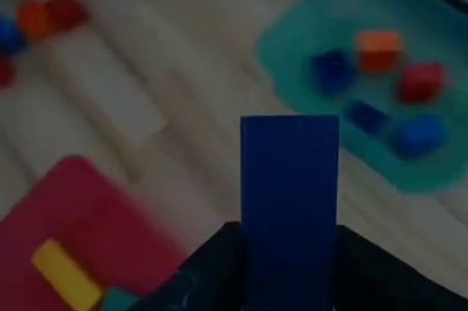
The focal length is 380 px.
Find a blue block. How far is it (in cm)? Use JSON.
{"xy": [332, 64], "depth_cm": 33.3}
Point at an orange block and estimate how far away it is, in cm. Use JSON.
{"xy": [378, 41], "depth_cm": 31.9}
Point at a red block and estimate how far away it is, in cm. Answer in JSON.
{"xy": [422, 80], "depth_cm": 30.5}
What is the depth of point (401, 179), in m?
0.314
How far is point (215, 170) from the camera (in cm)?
34.5
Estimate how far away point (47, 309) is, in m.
0.321
